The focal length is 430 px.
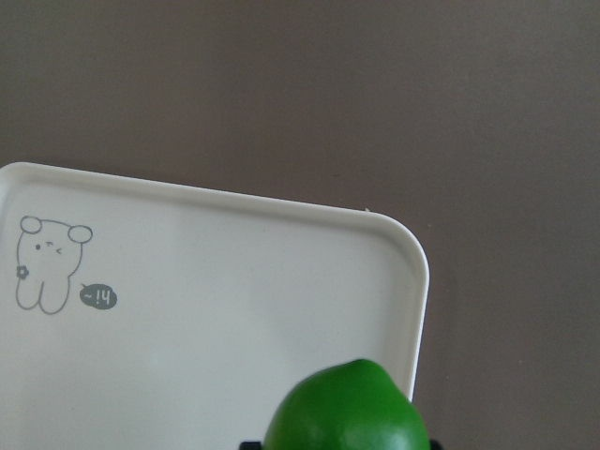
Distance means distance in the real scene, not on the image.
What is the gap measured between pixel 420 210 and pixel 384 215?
2.2cm

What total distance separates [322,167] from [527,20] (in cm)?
14.4

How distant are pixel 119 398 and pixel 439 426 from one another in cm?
19.3

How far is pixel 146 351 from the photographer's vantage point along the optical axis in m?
0.273

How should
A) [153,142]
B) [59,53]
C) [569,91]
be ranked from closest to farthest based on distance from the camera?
1. [569,91]
2. [153,142]
3. [59,53]

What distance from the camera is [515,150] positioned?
24.1 centimetres

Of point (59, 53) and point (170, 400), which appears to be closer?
point (170, 400)

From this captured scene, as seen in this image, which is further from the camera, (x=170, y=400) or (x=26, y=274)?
(x=26, y=274)

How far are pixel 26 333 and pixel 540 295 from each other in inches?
12.69

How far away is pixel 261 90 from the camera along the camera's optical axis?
0.280m

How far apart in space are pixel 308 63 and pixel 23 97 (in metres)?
0.216

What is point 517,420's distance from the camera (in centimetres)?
22.5

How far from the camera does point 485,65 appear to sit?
25.1cm

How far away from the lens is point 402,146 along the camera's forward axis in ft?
0.838

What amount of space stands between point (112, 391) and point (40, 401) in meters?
0.054

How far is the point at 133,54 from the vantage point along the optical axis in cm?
30.5

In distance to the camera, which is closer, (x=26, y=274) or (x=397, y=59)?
(x=397, y=59)

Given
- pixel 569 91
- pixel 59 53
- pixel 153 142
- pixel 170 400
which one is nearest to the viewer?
pixel 569 91

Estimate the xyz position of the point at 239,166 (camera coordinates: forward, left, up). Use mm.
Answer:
(277, 39, 37)

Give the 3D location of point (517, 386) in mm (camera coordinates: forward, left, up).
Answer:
(227, -114, -86)

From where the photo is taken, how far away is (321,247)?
0.257 m

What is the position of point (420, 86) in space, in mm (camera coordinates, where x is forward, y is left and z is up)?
(257, -71, 81)

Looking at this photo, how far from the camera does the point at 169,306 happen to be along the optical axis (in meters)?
0.274
